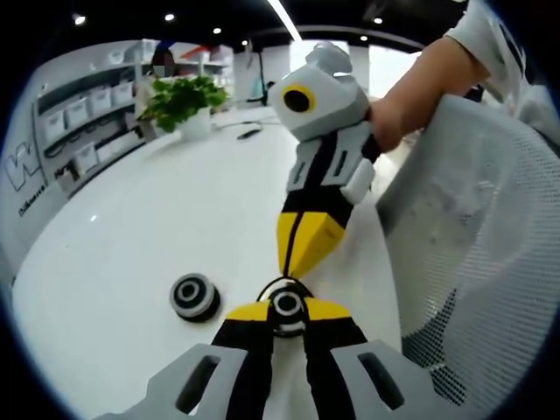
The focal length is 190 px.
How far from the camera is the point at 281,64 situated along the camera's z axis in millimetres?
3675

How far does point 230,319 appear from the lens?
0.08 meters

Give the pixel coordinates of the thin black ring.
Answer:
(282,283)

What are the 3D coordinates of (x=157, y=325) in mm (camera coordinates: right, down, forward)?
(-116, 100, 118)

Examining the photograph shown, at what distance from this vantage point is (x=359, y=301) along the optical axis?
5.36 inches

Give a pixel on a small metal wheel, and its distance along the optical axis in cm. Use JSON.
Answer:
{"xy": [287, 304], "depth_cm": 12.3}

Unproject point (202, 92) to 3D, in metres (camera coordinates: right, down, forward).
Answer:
(-0.308, -0.462, 0.538)

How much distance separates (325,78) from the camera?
0.367 feet

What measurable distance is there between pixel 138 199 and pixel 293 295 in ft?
1.24

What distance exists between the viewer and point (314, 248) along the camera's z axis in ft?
0.39

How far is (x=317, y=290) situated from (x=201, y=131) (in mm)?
750

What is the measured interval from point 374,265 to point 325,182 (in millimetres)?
100

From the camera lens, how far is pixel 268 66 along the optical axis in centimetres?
376.4

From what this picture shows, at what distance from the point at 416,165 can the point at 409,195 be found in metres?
0.04

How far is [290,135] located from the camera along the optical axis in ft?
1.82

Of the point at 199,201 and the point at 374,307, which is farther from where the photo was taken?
the point at 199,201

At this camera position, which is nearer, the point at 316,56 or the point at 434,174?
the point at 316,56

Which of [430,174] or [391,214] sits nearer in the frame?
[430,174]

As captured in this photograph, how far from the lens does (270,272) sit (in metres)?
0.17
